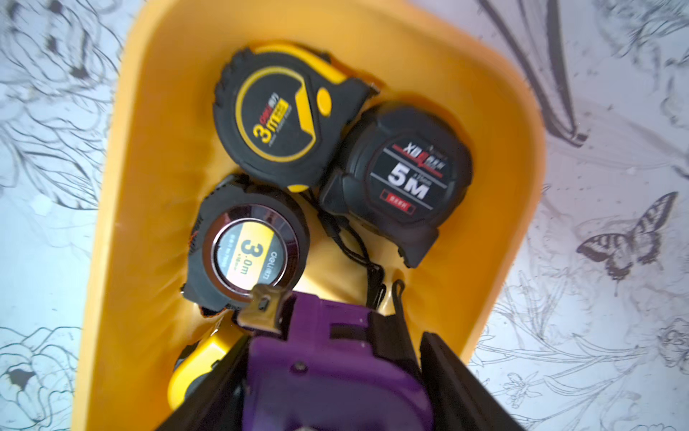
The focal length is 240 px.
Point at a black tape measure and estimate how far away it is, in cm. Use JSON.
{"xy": [288, 101], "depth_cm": 11.1}
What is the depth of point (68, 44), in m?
0.126
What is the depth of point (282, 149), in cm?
11.6
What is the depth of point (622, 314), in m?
0.216
